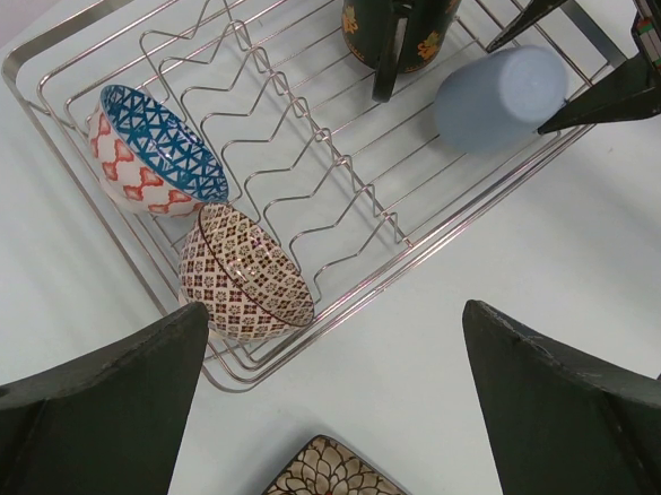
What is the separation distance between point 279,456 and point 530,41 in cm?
48.9

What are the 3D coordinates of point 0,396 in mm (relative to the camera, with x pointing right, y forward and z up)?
(-56, 75, -25)

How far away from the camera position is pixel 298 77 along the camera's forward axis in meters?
0.45

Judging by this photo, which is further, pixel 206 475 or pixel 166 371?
pixel 206 475

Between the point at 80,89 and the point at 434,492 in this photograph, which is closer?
the point at 434,492

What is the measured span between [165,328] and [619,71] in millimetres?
351

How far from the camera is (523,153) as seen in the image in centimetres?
44.7

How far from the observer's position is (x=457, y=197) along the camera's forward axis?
1.420 feet

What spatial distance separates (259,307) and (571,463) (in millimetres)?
219

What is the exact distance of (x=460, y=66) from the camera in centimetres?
46.7

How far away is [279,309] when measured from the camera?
363 mm

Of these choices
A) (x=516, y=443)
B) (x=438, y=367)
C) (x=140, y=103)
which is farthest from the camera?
(x=438, y=367)

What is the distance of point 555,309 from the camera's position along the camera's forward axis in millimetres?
414

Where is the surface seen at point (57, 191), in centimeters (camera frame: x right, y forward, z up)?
(-25.9, 42.2, 5.3)

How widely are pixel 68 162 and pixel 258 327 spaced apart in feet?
0.91

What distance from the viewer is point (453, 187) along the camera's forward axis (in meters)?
0.44

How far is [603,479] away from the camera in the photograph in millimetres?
69

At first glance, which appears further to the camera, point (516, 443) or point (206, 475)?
point (206, 475)

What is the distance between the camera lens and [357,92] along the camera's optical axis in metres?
0.45

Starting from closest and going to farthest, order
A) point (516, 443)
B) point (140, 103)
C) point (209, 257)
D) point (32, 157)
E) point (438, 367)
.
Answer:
1. point (516, 443)
2. point (209, 257)
3. point (140, 103)
4. point (438, 367)
5. point (32, 157)

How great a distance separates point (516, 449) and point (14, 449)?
0.10m

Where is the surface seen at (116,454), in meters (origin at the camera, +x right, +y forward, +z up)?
(-0.044, 0.090, -0.043)
